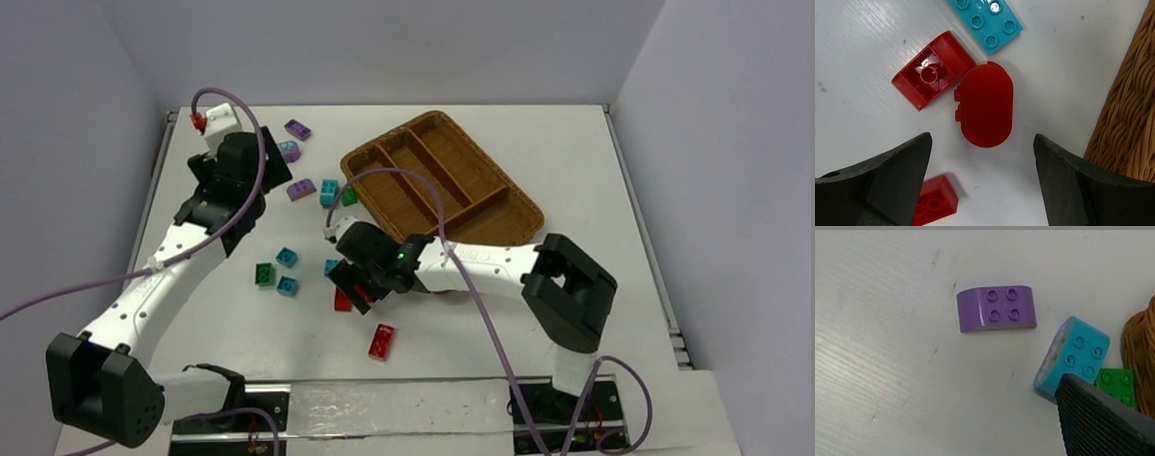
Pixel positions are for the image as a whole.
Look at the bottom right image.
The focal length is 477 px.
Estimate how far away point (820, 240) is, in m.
0.378
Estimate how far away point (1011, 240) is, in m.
0.402
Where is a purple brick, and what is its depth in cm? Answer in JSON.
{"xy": [997, 308], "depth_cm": 36.6}
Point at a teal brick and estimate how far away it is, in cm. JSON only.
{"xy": [1075, 354], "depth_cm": 34.8}
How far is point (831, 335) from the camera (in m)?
0.362
